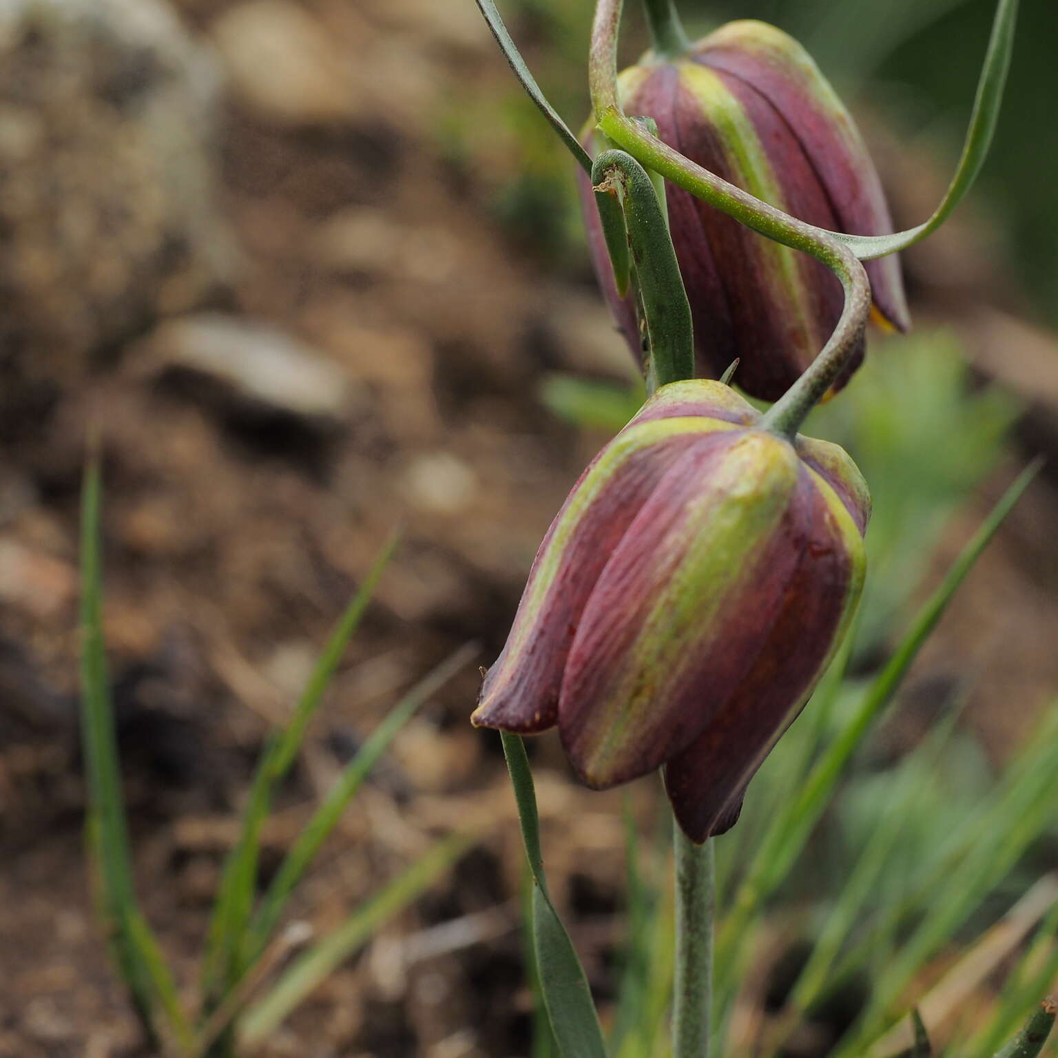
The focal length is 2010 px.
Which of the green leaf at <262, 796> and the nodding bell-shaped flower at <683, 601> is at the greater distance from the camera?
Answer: The more distant is the green leaf.
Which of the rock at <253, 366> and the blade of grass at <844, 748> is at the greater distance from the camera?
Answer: The more distant is the rock.
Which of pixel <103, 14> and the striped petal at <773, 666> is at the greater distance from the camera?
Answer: The more distant is pixel <103, 14>.
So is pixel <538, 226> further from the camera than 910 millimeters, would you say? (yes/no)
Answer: No.
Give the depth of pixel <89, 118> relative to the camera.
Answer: Roughly 280 millimeters.
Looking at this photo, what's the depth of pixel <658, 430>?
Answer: Around 140 millimeters.
